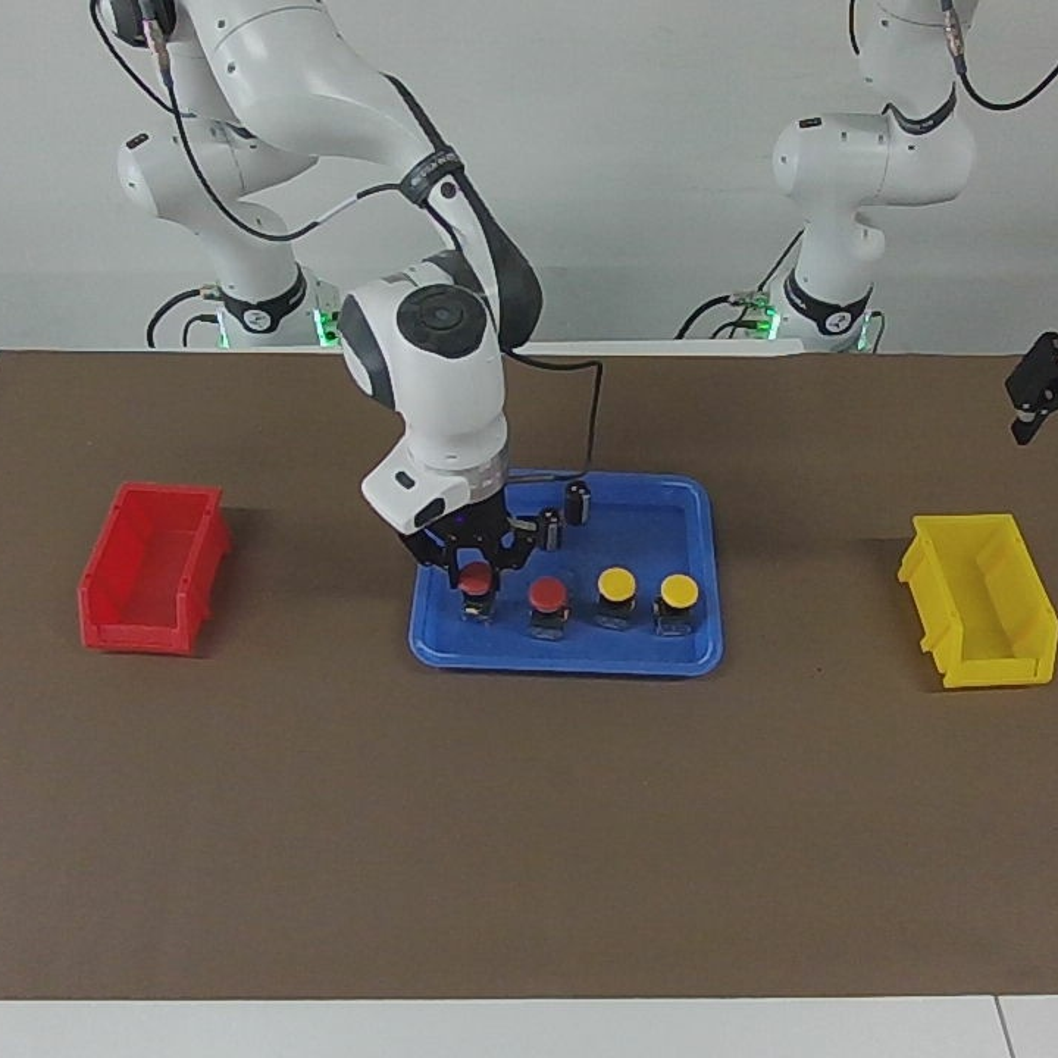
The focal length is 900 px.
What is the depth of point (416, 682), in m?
0.956
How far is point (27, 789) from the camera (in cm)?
88.2
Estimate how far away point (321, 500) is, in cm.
109.6
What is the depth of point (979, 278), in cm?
194.9
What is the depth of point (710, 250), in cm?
187.4
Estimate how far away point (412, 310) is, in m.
0.677
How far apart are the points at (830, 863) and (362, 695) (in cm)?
49.3
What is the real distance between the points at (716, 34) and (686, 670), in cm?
113.4
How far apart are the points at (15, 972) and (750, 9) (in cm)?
163.6
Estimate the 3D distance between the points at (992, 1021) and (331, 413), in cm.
96.5
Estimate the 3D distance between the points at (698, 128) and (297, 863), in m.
1.413
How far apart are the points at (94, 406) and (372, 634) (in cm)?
51.5
